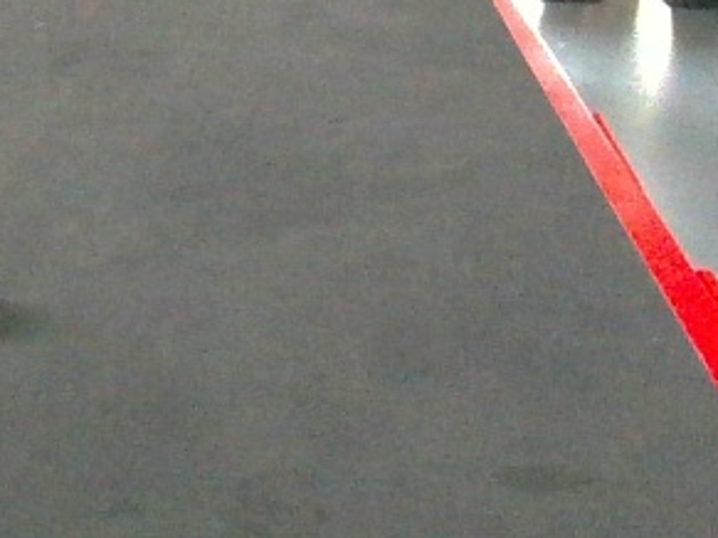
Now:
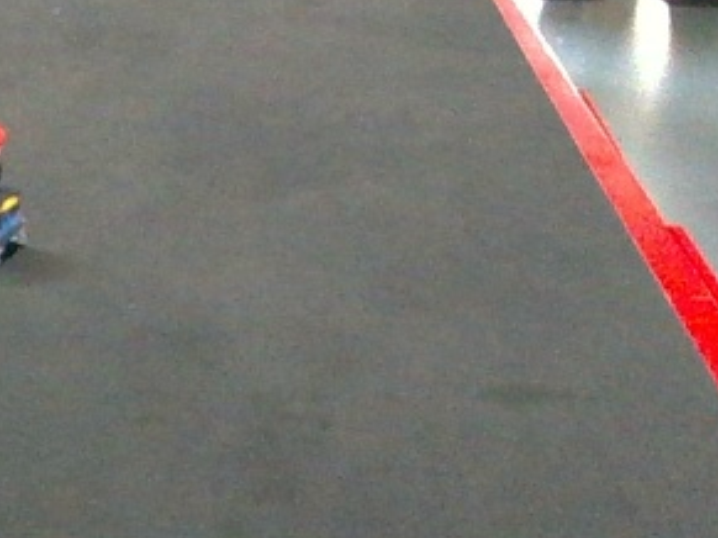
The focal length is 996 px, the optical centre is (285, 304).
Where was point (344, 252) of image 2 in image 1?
[342, 303]
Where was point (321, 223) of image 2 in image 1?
[318, 268]
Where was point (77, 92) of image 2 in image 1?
[58, 117]
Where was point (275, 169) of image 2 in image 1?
[268, 204]
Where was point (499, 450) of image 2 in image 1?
out of view
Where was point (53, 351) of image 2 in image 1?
[18, 425]
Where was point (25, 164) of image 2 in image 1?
out of view
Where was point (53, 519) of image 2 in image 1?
out of view
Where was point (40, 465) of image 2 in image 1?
out of view
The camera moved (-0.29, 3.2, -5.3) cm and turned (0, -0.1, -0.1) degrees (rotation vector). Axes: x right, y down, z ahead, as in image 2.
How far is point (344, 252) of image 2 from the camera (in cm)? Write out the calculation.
Match in image 1: (342, 303)
Lens distortion: small
With the camera's turn undone = (342, 303) rotated by (0, 0.1, 0.1) degrees = (344, 303)
Shift in y = 303 - 252 = 51 px
Pixels from centre = 303 - 304 = -1 px
Depth = (focal length · move down - pixels from centre · move ahead) / shift = (996 · 3.2 - (-1) · (-5.3)) / 51 = (3187.2 - 5.3) / 51 = 3181.9 / 51 = 62.4 cm
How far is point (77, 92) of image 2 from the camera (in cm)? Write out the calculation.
Match in image 1: (58, 117)
Lens distortion: small
With the camera's turn undone = (58, 117) rotated by (0, 0.1, 0.1) degrees = (60, 117)
Shift in y = 117 - 92 = 25 px
Pixels from centre = 117 - 304 = -187 px
Depth = (focal length · move down - pixels from centre · move ahead) / shift = (996 · 3.2 - (-187) · (-5.3)) / 25 = (3187.2 - 991.1) / 25 = 2196.1 / 25 = 87.8 cm
